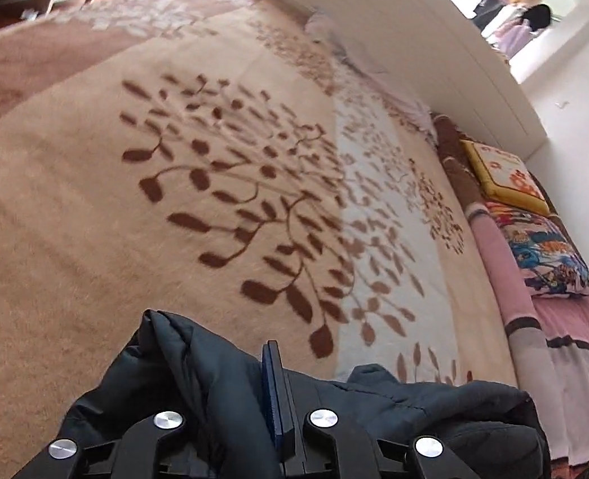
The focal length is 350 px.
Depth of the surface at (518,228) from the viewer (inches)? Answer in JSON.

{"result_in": 37.4}

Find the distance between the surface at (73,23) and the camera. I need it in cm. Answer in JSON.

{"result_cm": 32.2}

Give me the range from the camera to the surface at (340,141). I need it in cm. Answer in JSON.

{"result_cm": 57.4}

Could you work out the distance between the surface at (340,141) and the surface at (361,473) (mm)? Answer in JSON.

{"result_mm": 561}

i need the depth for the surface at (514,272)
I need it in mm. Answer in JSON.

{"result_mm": 795}

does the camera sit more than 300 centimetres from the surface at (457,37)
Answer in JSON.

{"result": false}

